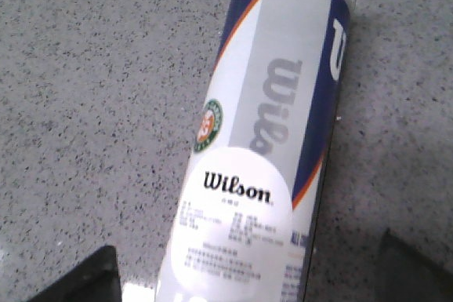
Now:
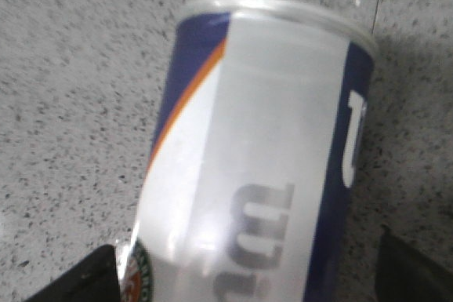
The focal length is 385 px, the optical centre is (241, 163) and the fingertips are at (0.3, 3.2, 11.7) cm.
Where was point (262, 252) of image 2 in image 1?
[284, 94]
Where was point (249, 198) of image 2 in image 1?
[277, 65]
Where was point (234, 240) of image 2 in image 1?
[269, 87]
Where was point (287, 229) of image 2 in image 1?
[298, 84]
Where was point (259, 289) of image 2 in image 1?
[282, 113]
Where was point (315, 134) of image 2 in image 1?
[314, 36]
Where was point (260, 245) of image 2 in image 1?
[283, 91]
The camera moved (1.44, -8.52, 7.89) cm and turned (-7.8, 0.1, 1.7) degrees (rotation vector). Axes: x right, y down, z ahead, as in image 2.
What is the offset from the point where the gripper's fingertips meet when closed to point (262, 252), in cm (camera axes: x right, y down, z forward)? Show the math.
Match in image 1: (284, 94)
Lens distortion: small
Corrected for the turn = (284, 94) rotated by (7.8, -0.1, -1.7) degrees = (282, 37)
Disparity in y = 37 - 252 = -215 px
Pixels from centre = 37 - 163 = -126 px
Depth = (focal length * move down - pixels from centre * move ahead) / disparity = (385 * (-8.52) - (-126) * 7.89) / (-215) = (-3280.2 - (-994.14)) / (-215) = -2286.06 / (-215) = 10.6 cm
Right of the camera = (x - centre x) * depth / focal length = (262 - 241) * 10.6 / 385 = 0.6 cm
Down from the camera = (y - centre y) * depth / focal length = (252 - 163) * 10.6 / 385 = 2.5 cm
From the fingertips = (right, down, depth) - fingertips = (0.6, 2.5, 10.6) - (0.3, 3.2, 11.7) = (0.3, -0.7, -1.1) cm
Between the fingers? maybe
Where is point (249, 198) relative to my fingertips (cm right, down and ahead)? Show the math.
Match in image 1: (277, 65)
Lens distortion: small
Corrected for the turn = (277, 65) rotated by (7.8, -0.1, -1.7) degrees = (274, 6)
Disparity in y = 6 - 198 = -192 px
Pixels from centre = 6 - 163 = -157 px
Depth = (focal length * move down - pixels from centre * move ahead) / disparity = (385 * (-8.52) - (-157) * 7.89) / (-192) = (-3280.2 - (-1238.73)) / (-192) = -2041.47 / (-192) = 10.6 cm
Right of the camera = (x - centre x) * depth / focal length = (249 - 241) * 10.6 / 385 = 0.2 cm
Down from the camera = (y - centre y) * depth / focal length = (198 - 163) * 10.6 / 385 = 1.0 cm
From the fingertips = (right, down, depth) - fingertips = (0.2, 1.0, 10.6) - (0.3, 3.2, 11.7) = (-0.1, -2.2, -1.1) cm
Between the fingers? no
